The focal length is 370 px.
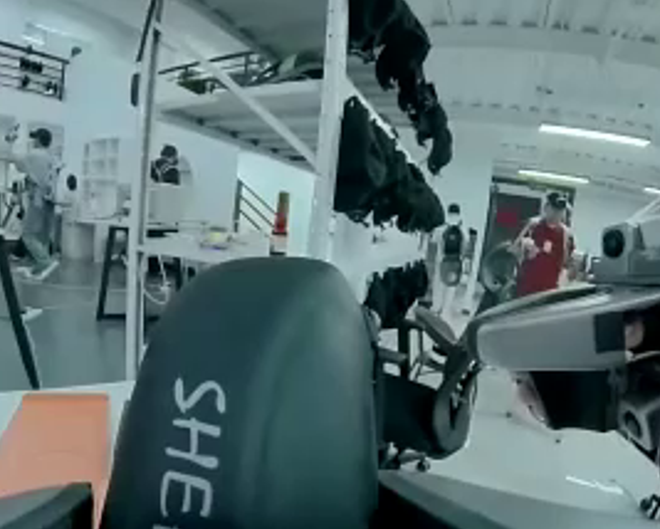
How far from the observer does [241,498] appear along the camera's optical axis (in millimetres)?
83

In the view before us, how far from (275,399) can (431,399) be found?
1.421 meters

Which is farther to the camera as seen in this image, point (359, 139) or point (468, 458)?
point (468, 458)

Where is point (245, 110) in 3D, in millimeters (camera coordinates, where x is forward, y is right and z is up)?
(1053, -230, 459)

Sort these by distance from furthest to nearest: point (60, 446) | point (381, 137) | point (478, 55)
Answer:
point (478, 55), point (381, 137), point (60, 446)

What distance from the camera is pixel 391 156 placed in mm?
1000

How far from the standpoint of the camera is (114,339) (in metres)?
2.126

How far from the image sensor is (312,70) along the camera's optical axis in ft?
3.822

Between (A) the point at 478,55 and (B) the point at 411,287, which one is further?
(A) the point at 478,55

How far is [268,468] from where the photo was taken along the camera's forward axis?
8.8cm

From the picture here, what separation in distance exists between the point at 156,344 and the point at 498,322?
0.533 ft

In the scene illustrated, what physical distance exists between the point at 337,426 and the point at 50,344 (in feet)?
7.997

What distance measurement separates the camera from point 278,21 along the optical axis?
126.8cm

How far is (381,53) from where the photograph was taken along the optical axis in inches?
43.97

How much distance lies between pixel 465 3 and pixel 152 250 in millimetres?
3070

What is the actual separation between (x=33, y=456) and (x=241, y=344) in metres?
0.427

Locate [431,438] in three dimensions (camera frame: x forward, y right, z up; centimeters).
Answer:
(129.2, 38.6, -61.3)

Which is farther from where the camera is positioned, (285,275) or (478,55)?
(478,55)

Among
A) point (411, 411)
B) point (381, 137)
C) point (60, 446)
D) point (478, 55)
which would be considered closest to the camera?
point (60, 446)

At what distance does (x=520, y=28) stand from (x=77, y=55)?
5.879 m

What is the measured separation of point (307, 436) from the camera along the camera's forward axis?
9.6 centimetres

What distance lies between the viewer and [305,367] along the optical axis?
4.06 inches

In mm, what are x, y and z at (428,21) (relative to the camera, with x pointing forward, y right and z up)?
(3037, 922, 2065)
